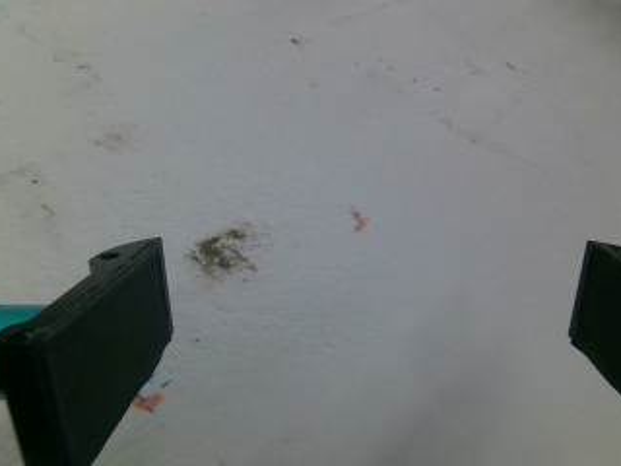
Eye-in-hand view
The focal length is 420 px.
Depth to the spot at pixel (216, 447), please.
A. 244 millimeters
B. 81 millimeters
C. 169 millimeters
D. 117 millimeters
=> D.
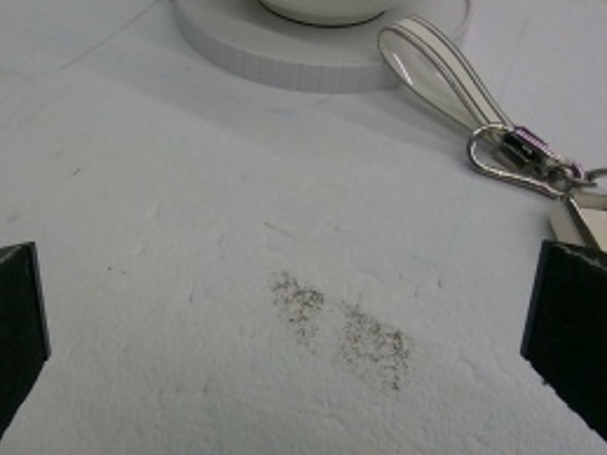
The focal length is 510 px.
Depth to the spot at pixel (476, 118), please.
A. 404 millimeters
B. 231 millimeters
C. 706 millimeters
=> B.
